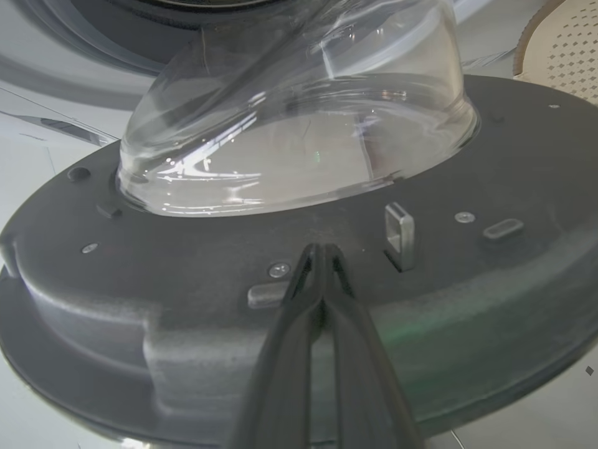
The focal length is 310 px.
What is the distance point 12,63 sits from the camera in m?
0.261

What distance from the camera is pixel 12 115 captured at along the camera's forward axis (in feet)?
1.105

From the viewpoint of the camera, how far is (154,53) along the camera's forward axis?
341mm

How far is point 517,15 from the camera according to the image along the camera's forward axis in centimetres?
34.2

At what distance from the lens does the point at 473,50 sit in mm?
435
